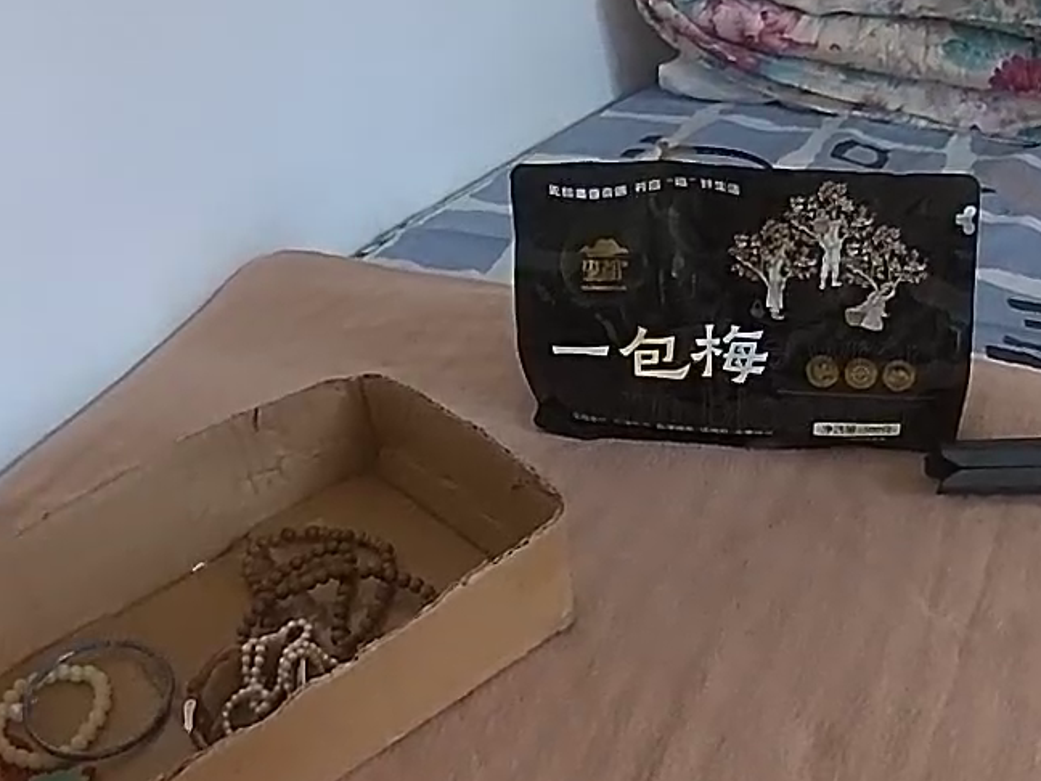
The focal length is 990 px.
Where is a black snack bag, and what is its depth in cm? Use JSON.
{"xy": [747, 304], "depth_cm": 49.1}
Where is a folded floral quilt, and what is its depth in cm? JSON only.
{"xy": [959, 4], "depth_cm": 95.7}
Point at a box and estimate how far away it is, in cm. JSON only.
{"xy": [424, 678], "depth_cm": 36.9}
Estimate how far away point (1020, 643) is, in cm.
40.1
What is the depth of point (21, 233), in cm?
53.2
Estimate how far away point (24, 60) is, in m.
0.491
